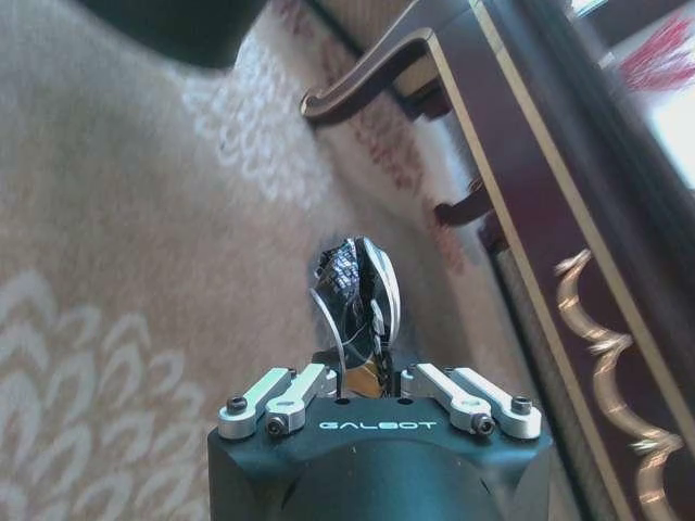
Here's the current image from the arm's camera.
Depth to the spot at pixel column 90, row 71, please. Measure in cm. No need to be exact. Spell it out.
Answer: fifty-two centimetres
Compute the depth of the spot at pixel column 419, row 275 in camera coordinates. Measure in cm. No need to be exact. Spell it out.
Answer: one hundred fourteen centimetres
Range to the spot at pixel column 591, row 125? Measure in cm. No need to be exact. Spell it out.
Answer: fifty-six centimetres
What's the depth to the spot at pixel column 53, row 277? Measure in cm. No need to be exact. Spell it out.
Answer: thirty-nine centimetres
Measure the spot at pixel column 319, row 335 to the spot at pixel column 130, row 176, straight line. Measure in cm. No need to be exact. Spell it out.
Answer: thirty-six centimetres
